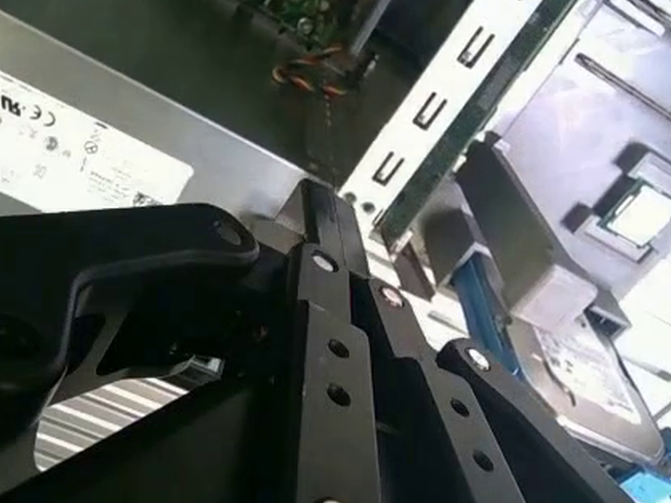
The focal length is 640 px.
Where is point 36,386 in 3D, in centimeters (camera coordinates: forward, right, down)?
(6.5, -3.2, 1.4)

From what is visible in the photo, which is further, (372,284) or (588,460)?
(372,284)

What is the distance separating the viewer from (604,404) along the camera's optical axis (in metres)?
0.329

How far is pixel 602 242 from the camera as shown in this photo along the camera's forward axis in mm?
406

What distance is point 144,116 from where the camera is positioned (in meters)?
0.203

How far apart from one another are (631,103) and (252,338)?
0.327 metres

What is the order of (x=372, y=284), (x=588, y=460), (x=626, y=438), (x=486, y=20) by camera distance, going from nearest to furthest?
1. (x=588, y=460)
2. (x=372, y=284)
3. (x=486, y=20)
4. (x=626, y=438)

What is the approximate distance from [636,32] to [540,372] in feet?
0.615

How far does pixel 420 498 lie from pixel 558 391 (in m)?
0.252

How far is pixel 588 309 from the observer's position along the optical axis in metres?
0.415

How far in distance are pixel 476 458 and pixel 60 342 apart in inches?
2.15

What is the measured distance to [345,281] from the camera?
118 millimetres

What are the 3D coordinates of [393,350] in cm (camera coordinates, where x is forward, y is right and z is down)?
(10.5, 0.9, 1.6)

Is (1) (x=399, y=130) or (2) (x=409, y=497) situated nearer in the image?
(2) (x=409, y=497)

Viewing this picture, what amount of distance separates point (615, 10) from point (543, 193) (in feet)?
0.360

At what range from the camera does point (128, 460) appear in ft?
0.218

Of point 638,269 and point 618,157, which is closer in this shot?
point 618,157

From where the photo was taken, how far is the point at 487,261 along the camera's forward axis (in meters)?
0.380

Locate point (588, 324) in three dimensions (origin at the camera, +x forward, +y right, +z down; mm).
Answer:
(396, 154, 44)

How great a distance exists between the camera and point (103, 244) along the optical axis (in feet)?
0.296

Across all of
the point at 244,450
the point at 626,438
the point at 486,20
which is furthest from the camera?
the point at 626,438

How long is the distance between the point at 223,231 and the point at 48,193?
13.5 cm

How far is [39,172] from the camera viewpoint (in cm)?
21.2
